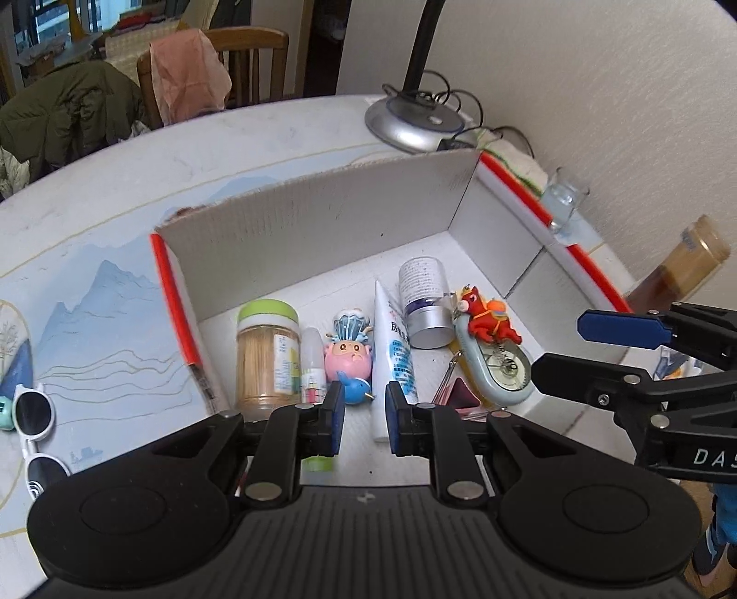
Question: How far away does pixel (580, 261) sit from the point where this was shot?
Answer: From the lens, pixel (580, 261) is about 239mm away.

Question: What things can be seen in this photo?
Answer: There is an open box holding a jar, a tube, a can and small toys, plus sunglasses, a lamp base, chairs and a black gripper.

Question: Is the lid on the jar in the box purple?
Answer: No, the jar's lid is green.

Question: What is the depth value of pixel (149, 79)?
Answer: The camera is separated from pixel (149, 79) by 666mm.

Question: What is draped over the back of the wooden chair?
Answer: A pink cloth is draped over the back of the wooden chair.

